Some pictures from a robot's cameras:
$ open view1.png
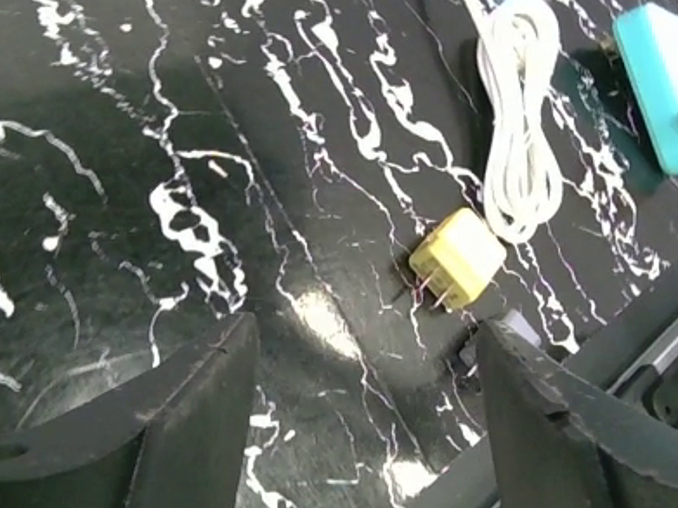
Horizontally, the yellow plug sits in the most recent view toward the right.
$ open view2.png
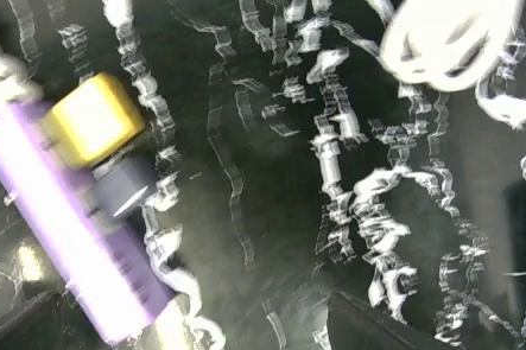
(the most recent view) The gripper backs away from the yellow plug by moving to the right.
